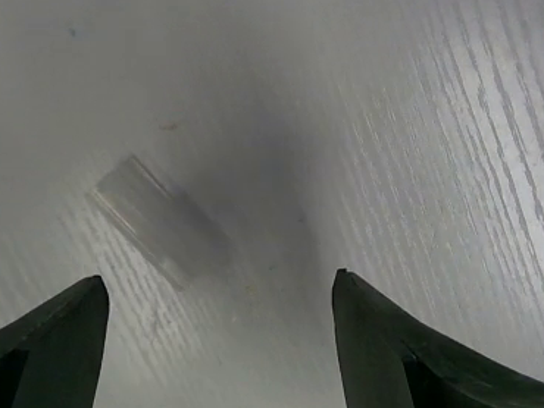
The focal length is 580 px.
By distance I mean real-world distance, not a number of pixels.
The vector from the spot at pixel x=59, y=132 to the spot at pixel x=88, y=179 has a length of 1.6 cm.
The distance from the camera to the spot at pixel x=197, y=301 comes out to 18.2 cm.
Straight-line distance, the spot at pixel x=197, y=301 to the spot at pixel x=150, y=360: 2.8 cm.
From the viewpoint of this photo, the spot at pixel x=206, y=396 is 19.0 cm away.
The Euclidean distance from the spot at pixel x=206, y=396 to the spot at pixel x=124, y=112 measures 9.6 cm.
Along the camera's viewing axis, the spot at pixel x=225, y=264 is 17.8 cm out.
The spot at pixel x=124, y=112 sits 16.8 cm from the camera.
